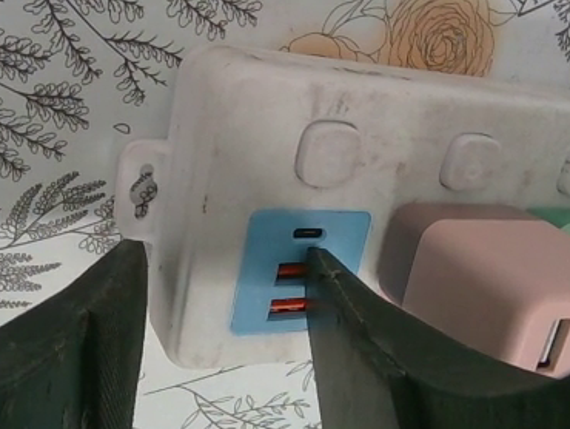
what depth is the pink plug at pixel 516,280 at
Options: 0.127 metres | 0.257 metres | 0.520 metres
0.127 metres
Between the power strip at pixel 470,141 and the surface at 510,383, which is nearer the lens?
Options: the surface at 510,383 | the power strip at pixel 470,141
the surface at 510,383
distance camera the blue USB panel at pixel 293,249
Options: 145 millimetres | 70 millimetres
145 millimetres
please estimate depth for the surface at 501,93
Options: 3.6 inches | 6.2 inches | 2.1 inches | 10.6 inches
6.2 inches
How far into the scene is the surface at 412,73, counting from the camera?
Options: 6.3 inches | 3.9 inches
6.3 inches
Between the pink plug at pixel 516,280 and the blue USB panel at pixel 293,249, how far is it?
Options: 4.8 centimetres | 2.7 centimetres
4.8 centimetres
